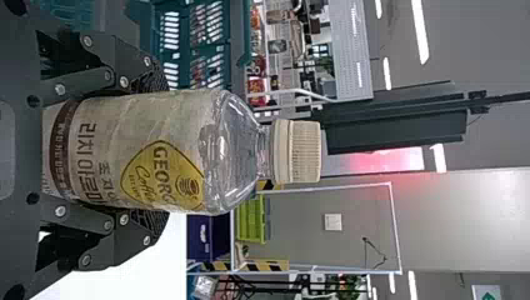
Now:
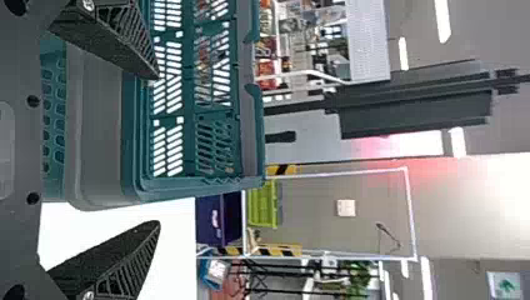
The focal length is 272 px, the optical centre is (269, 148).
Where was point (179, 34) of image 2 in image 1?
[176, 56]
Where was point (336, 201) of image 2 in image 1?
[324, 216]
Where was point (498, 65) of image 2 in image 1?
[470, 87]
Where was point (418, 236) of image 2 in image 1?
[402, 250]
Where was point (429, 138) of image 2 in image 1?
[411, 154]
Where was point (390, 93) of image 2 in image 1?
[374, 111]
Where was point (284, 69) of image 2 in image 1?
[273, 87]
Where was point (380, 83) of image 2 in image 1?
[364, 101]
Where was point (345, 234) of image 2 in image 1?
[333, 248]
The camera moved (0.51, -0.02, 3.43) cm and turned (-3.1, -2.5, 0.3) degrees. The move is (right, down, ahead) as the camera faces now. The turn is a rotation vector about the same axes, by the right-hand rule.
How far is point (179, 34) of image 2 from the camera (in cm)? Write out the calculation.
Match in image 1: (176, 56)
Lens distortion: small
Without the rotation = (176, 56) rotated by (3.1, 2.5, -0.3) degrees = (187, 41)
Disparity in x = 187 − 179 = 8 px, too small to triangulate
Estimated depth ≈ 53.4 cm
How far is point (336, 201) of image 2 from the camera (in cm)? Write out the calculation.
Match in image 1: (324, 216)
Lens distortion: small
Without the rotation = (324, 216) rotated by (3.1, 2.5, -0.3) degrees = (336, 201)
Disparity in x = 336 − 336 = 0 px, too small to triangulate
Estimated depth ≈ 208.2 cm
